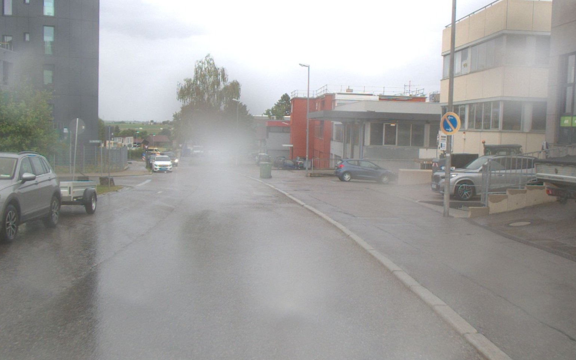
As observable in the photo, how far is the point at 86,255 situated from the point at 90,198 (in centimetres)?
780

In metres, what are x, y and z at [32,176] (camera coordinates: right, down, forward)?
(-5.02, -0.08, 11.88)

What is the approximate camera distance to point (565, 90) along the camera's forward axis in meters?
25.1

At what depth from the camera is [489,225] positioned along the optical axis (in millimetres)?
15755

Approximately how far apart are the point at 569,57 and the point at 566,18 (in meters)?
1.64

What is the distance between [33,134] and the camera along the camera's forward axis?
66.8 ft

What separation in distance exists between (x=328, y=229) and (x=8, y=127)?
1200 cm

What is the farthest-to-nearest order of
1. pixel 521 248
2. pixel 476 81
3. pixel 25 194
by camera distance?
pixel 476 81, pixel 25 194, pixel 521 248

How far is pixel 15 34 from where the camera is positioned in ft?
218

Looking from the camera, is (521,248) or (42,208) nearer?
(521,248)

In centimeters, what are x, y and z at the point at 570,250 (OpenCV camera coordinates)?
(479, 113, 1020)

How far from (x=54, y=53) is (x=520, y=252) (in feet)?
215

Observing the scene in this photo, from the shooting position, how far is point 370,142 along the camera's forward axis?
5336 cm

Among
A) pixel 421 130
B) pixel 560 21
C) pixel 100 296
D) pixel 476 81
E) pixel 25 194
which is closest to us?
pixel 100 296

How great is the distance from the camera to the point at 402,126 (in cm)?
5338

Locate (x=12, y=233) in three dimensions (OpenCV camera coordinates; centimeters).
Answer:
(-509, 94, 1120)

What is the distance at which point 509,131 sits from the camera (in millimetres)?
30704

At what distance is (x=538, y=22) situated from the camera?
30.8 meters

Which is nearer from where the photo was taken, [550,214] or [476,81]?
[550,214]

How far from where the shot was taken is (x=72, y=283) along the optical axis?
7562 mm

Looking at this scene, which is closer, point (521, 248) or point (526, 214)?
point (521, 248)

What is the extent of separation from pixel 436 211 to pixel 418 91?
196 ft

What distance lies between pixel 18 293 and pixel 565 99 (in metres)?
23.8
